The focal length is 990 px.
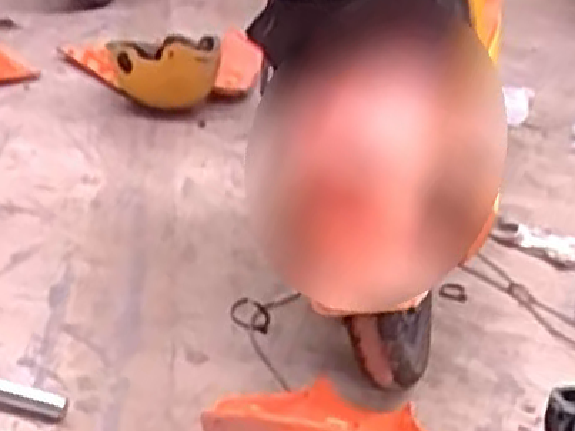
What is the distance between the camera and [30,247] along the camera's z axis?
1457 millimetres

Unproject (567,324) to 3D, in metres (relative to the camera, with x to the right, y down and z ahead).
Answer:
(0.424, 0.166, 1.521)

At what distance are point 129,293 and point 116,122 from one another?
663mm

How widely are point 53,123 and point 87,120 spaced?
7.0 cm

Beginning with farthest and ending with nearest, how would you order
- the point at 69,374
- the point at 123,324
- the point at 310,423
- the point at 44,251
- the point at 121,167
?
the point at 121,167 > the point at 44,251 > the point at 123,324 > the point at 69,374 > the point at 310,423

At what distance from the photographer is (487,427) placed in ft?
3.92

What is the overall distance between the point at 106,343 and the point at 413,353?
395 mm

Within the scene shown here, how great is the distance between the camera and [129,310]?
4.401ft

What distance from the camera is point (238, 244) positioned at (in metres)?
1.49

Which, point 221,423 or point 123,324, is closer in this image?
point 221,423

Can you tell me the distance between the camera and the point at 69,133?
1902 mm

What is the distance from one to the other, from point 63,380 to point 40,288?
0.23 meters

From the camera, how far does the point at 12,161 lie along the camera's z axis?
1771mm

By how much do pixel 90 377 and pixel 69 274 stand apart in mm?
259

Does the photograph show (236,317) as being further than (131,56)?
No

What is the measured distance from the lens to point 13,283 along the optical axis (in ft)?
4.51

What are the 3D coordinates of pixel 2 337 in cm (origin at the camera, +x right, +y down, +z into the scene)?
(-36.6, 15.6, 124.9)

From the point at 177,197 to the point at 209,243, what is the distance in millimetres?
139

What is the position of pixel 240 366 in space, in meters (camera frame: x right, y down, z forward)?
(-0.061, 0.193, 1.263)

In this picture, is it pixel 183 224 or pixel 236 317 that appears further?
pixel 183 224

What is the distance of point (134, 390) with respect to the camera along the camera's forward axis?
117.5cm

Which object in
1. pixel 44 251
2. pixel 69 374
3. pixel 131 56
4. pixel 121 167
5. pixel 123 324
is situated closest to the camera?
pixel 69 374

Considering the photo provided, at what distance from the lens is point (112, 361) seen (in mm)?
1224
